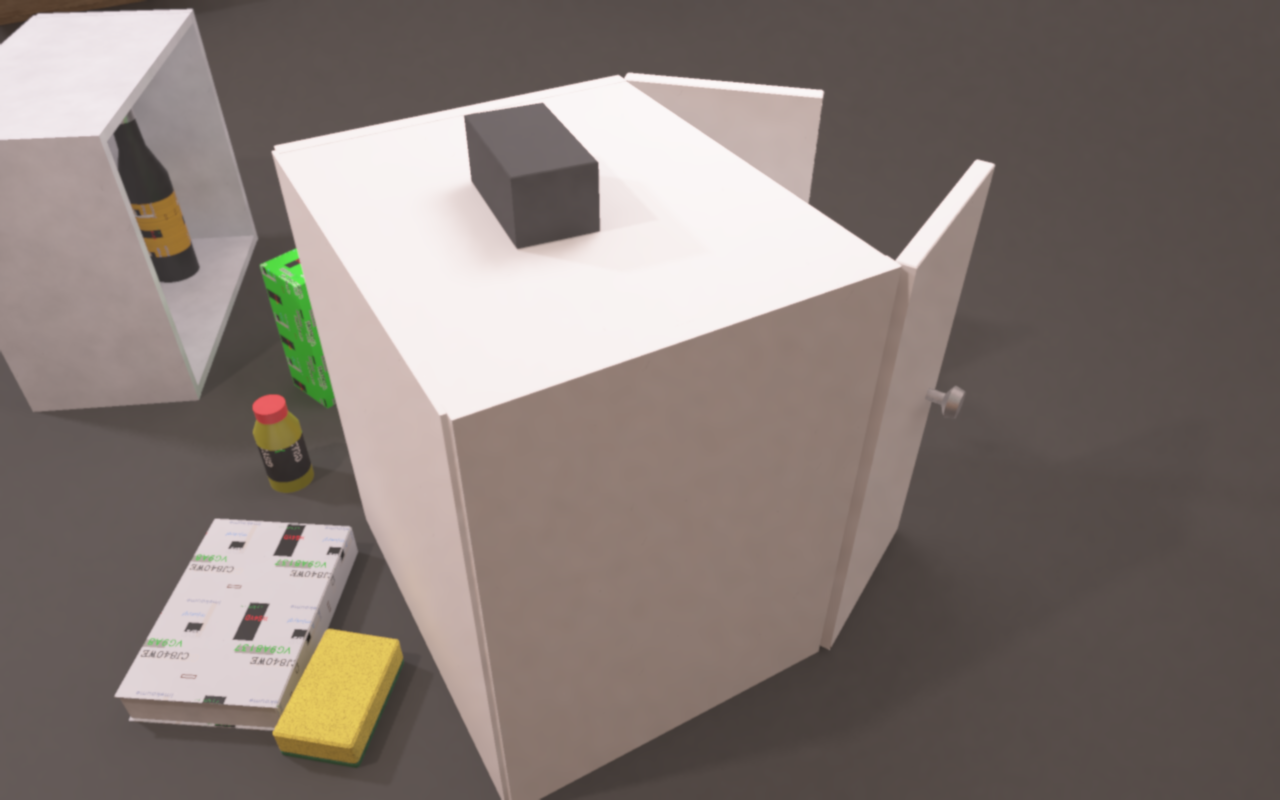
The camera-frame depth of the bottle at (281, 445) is 92.8 cm.
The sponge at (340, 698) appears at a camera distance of 74.8 cm.
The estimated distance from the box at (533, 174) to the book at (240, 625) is 48.8 cm.
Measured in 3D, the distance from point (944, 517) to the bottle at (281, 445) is 66.5 cm.
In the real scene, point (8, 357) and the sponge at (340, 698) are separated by 58.8 cm, point to point.
